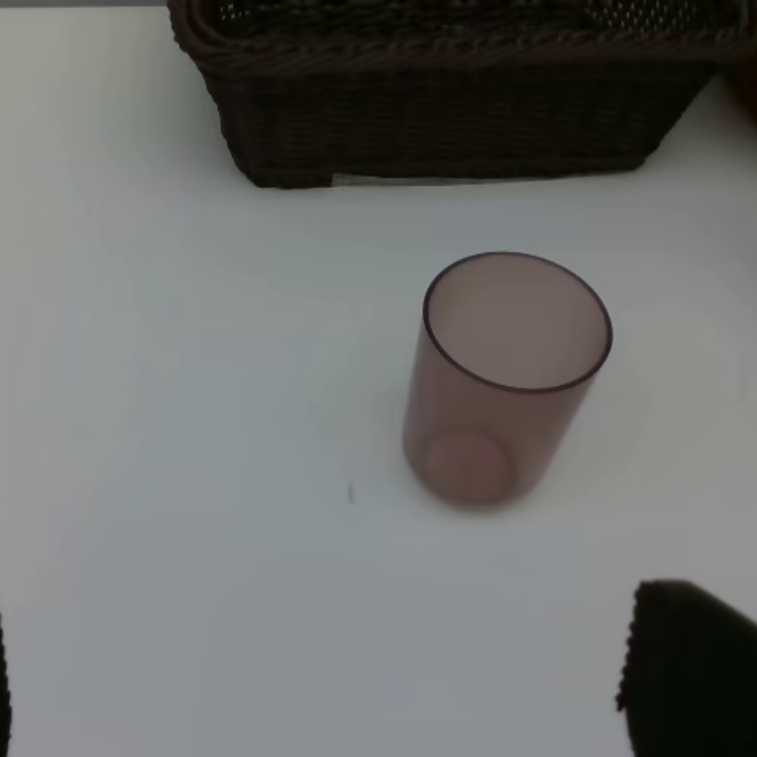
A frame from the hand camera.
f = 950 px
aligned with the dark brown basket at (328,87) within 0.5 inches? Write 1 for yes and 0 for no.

0

